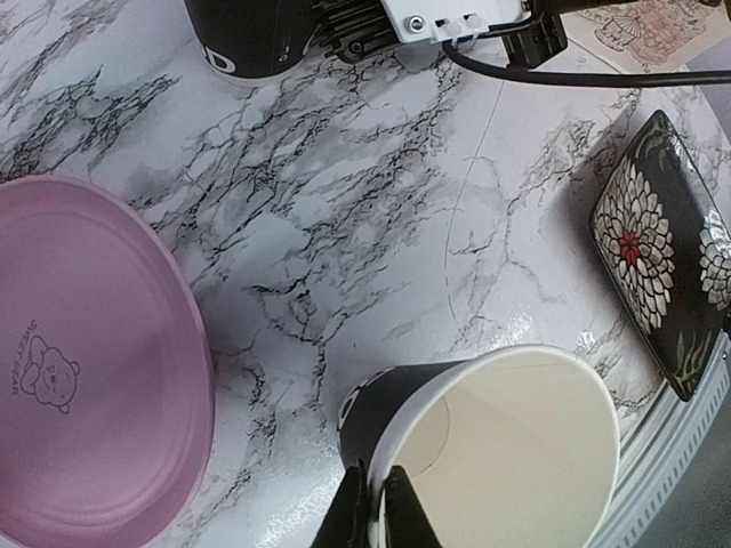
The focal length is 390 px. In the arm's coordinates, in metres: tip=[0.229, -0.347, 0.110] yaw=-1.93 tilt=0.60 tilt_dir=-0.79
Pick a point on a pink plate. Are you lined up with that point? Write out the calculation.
Pink plate: pixel (107, 387)
Where the gripper would land if it went straight down: (376, 482)
Error right in the picture ~ -0.112 m
Error up in the picture ~ 0.009 m
Picture right, in the arm's axes = (cos(yaw), sin(yaw)) = (cos(-1.93), sin(-1.93)) = (-0.352, -0.936)
Picture up, in the arm's axes = (-sin(yaw), cos(yaw)) = (0.936, -0.352)
Move = error right * picture right + error up * picture up = -0.112 * (-0.352, -0.936) + 0.009 * (0.936, -0.352) = (0.048, 0.102) m
Target = tip + move = (0.229, -0.347) + (0.048, 0.102) = (0.277, -0.245) m
Distance to move = sqrt(0.048**2 + 0.102**2) = 0.113 m
Lined up (within 0.02 m)? 0.113 >= 0.02, so no
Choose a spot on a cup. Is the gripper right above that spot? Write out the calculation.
Cup: pixel (504, 438)
Where the gripper would land if it went straight down: (376, 482)
Error right in the picture ~ 0.063 m
Error up in the picture ~ -0.006 m (measured parallel to the ground, though from here the point appears above the landing spot)
Picture right, in the arm's axes = (cos(yaw), sin(yaw)) = (cos(-1.93), sin(-1.93)) = (-0.352, -0.936)
Picture up, in the arm's axes = (-sin(yaw), cos(yaw)) = (0.936, -0.352)
Move = error right * picture right + error up * picture up = 0.063 * (-0.352, -0.936) + (-0.006) * (0.936, -0.352) = (-0.028, -0.057) m
Target = tip + move = (0.229, -0.347) + (-0.028, -0.057) = (0.201, -0.404) m
Distance to move = sqrt((-0.028)**2 + (-0.057)**2) = 0.064 m
Lined up (within 0.02 m)? 0.064 >= 0.02, so no
